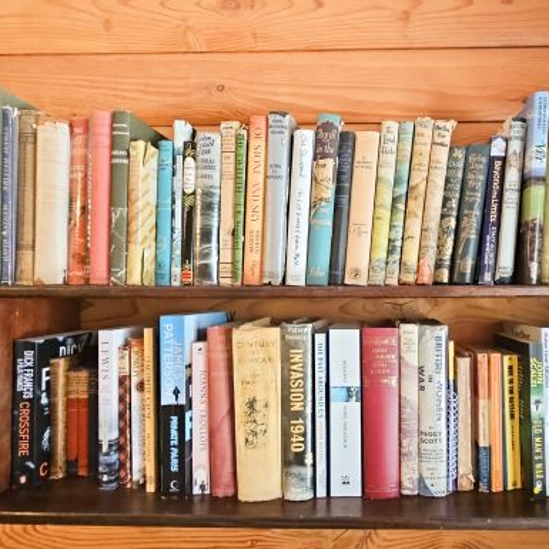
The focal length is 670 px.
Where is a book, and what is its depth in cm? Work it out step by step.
Position in the image: (257, 409)
Opposite edges: (255, 321), (258, 499)
Size in pixels = √((258 - 255)² + (499 - 321)²) = 178 px
True size ≈ 22.8 cm
Distance from the camera = focal length × true size / size in pixels = 670 × 22.8 / 178 = 85.8 cm
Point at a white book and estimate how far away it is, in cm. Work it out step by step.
Position in the image: (345, 411)
Opposite edges: (344, 324), (345, 495)
Size in pixels = √((345 - 344)² + (495 - 324)²) = 171 px
True size ≈ 22.2 cm
Distance from the camera = focal length × true size / size in pixels = 670 × 22.2 / 171 = 87.0 cm
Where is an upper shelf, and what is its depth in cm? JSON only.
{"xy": [358, 290], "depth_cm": 84.2}
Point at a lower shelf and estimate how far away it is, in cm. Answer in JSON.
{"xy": [328, 512], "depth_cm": 83.1}
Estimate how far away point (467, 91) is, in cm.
107.9
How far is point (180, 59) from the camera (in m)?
1.100
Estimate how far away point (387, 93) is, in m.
1.083
